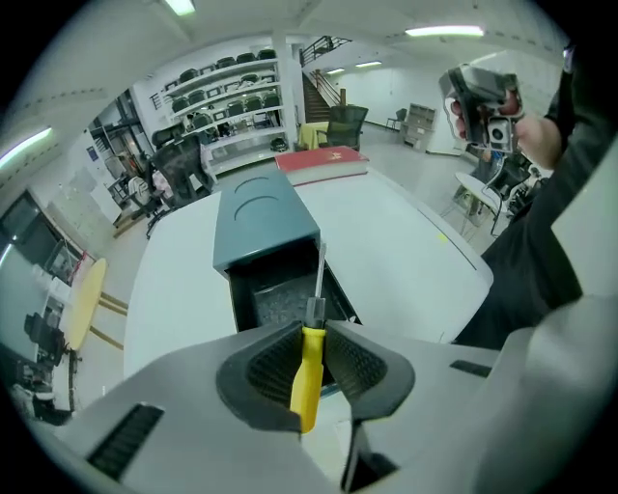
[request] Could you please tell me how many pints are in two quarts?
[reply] Four pints
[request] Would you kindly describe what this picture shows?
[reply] A fisheye view shows a gripper holding a yellow-handled screwdriver over a blue-grey box with an open black drawer on a white table, with a thick red book behind it and a person holding another device at the right.
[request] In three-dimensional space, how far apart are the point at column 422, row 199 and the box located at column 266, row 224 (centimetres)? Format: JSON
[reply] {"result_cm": 225.0}
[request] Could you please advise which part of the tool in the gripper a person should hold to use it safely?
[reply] Its yellow handle
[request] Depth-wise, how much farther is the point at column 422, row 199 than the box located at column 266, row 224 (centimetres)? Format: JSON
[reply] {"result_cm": 146.1}
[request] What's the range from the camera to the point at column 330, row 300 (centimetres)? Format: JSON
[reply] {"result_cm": 20.5}
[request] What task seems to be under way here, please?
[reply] The gripper seems to be putting a screwdriver into an open drawer or taking it out.
